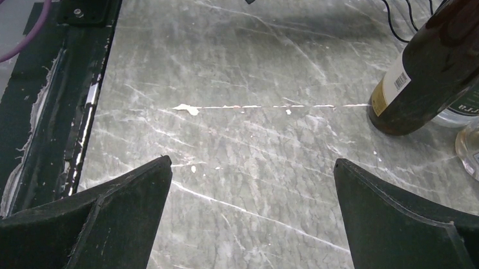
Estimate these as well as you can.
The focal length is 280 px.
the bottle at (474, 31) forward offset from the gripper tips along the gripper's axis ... 11.6 centimeters
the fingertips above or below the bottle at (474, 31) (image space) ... below
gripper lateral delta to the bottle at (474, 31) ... right: 17.1 centimeters
